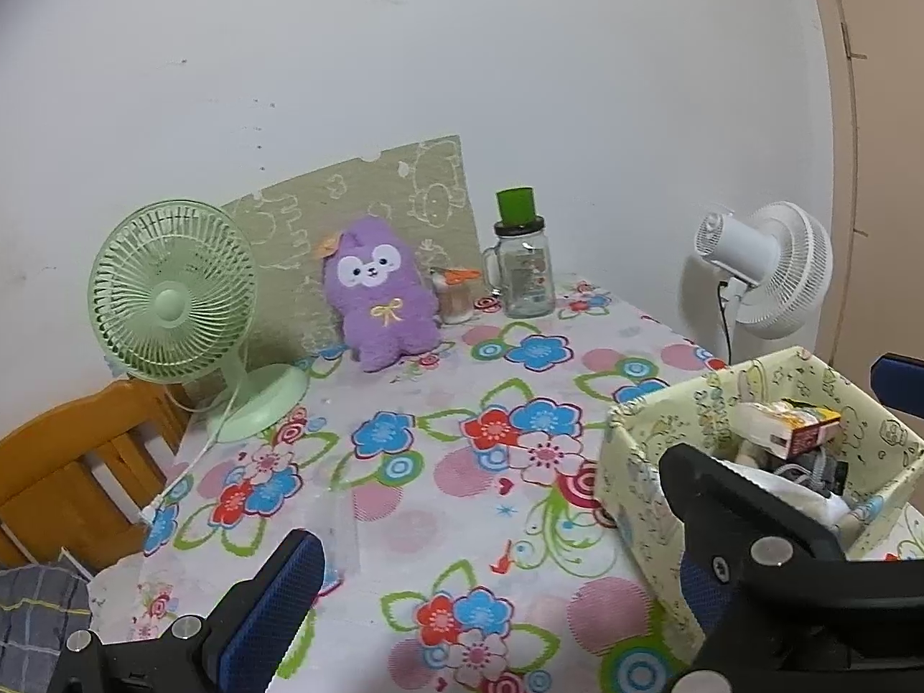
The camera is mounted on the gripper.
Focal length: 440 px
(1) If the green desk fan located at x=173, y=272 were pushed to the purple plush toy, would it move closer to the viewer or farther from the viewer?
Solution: farther
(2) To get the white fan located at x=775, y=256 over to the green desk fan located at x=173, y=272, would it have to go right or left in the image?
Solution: left
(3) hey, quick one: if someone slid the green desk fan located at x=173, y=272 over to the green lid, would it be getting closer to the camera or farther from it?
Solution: farther
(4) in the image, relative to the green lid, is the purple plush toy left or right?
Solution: left
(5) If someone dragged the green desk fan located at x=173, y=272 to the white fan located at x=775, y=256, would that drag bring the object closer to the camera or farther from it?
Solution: farther
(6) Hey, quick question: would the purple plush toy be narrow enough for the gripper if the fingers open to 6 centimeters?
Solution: No.
